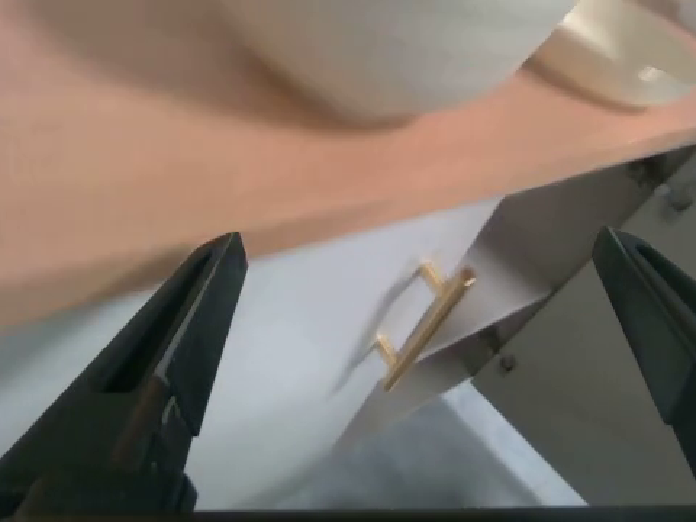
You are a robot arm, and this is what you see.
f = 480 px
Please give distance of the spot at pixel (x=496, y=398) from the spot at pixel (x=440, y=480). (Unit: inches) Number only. 8.2
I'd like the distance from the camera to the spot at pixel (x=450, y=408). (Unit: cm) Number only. 105.7
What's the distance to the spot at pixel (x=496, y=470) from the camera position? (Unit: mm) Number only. 998
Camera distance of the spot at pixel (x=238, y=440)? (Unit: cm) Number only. 53.4
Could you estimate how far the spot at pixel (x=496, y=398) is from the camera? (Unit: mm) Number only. 925
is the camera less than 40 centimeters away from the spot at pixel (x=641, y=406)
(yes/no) no
